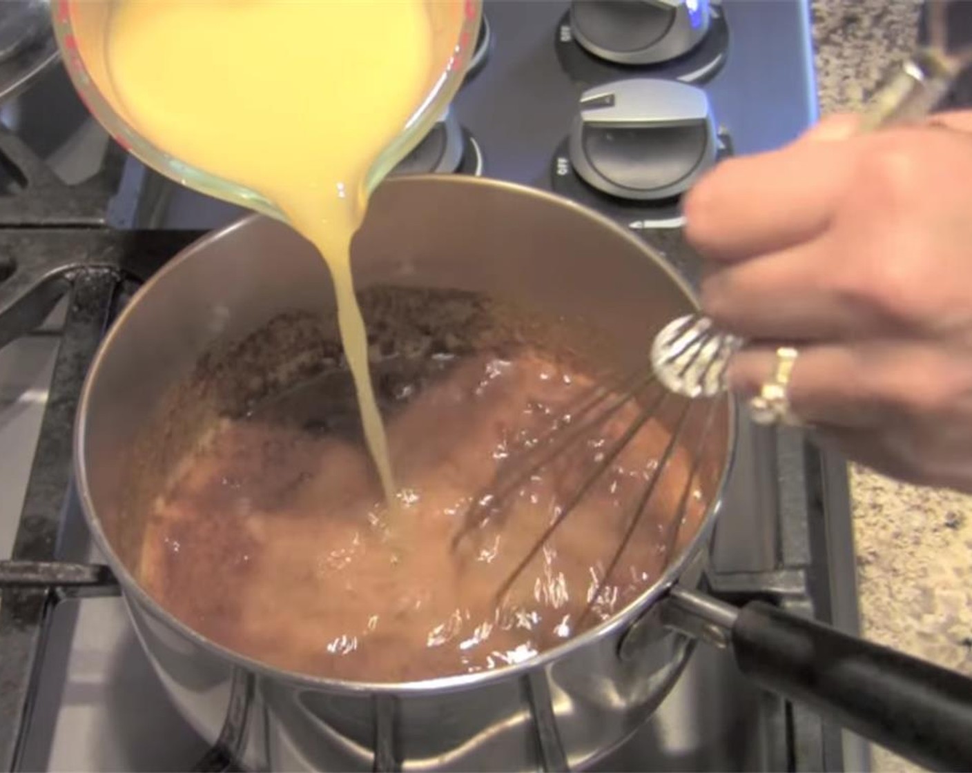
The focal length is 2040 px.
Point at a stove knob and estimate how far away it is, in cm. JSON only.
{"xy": [643, 138], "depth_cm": 71.2}
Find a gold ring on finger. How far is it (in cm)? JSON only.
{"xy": [776, 393], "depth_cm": 54.6}
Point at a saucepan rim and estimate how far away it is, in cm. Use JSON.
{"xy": [413, 685], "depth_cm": 54.7}
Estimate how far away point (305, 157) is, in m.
0.65
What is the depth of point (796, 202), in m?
0.53
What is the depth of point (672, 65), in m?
0.74
